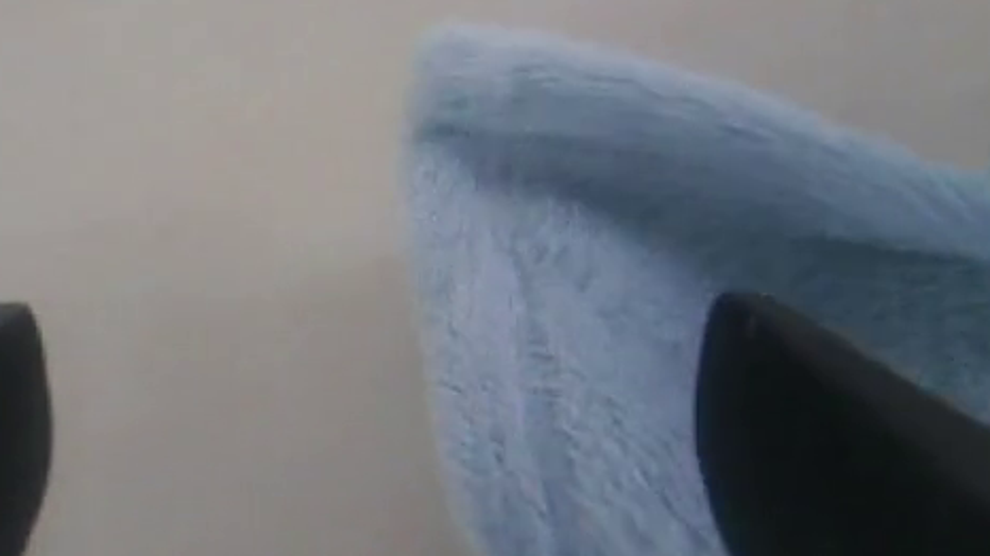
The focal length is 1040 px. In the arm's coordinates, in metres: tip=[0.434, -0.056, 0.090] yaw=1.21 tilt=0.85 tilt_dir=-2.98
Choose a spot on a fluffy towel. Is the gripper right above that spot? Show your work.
Fluffy towel: at (595, 192)
Going straight down, the gripper lands at: (657, 471)
Offset right in the picture ≈ -0.008 m
Offset up in the picture ≈ 0.062 m
Picture right, in the arm's axes = (cos(yaw), sin(yaw)) = (cos(1.21), sin(1.21)) = (0.353, 0.936)
Picture up, in the arm's axes = (-sin(yaw), cos(yaw)) = (-0.936, 0.353)
Move = offset right · picture right + offset up · picture up = -0.008 · (0.353, 0.936) + 0.062 · (-0.936, 0.353) = (-0.061, 0.014) m
Goal = tip + move = (0.434, -0.056) + (-0.061, 0.014) = (0.373, -0.042) m
Distance to move = √((-0.061)² + 0.014²) = 0.063 m
Lined up (within 0.02 m)? 0.063 ≥ 0.02, so no
